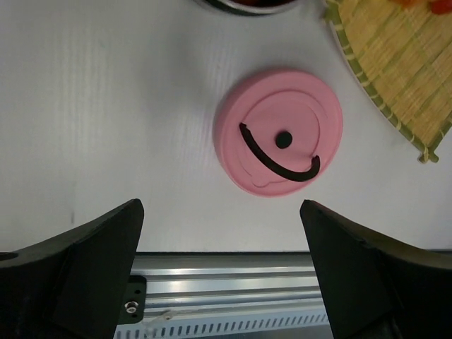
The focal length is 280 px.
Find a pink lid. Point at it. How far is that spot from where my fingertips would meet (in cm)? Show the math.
Where the fingertips would meet: at (223, 207), depth ≈ 14.9 cm
Pink lid: at (296, 113), depth ≈ 24.6 cm
Ahead = object depth − fingertip depth = 24.6 − 14.9 = 9.7 cm
Right of the fingertips ≈ 6.4 cm
Down from the fingertips ≈ -7.2 cm
Distance = √(ahead² + right² + down²) = √(9.7² + 6.4² + (-7.2)²) = 13.7 cm
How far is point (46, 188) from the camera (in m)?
0.24
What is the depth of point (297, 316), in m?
0.42
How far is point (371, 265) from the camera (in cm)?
8.0
